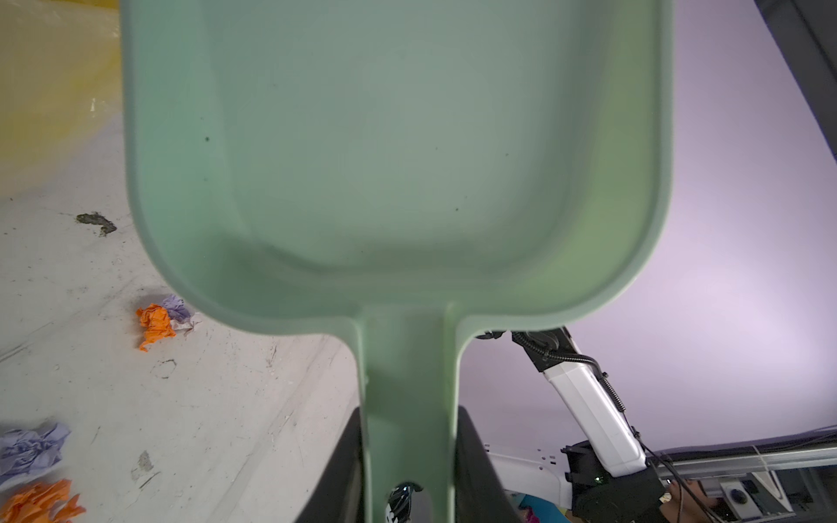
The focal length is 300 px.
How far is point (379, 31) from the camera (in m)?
0.09
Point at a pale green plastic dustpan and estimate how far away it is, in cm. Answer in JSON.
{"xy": [399, 175], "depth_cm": 9.6}
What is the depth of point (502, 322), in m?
0.07
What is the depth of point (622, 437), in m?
0.38
